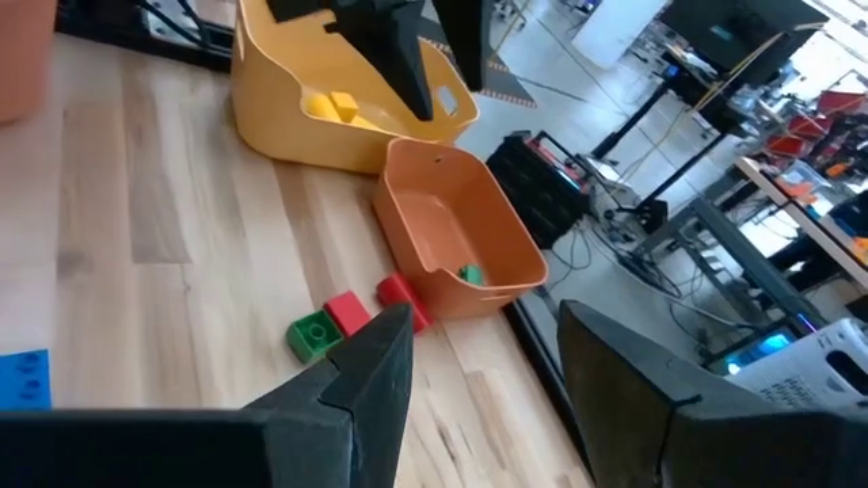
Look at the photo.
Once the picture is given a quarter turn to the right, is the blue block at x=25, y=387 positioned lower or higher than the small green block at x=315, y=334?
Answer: Higher
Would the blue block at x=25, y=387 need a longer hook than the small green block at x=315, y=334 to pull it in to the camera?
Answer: No
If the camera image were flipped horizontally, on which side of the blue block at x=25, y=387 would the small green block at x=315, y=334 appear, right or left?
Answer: Left
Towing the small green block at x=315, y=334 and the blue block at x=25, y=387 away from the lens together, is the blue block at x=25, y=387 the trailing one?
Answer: Yes
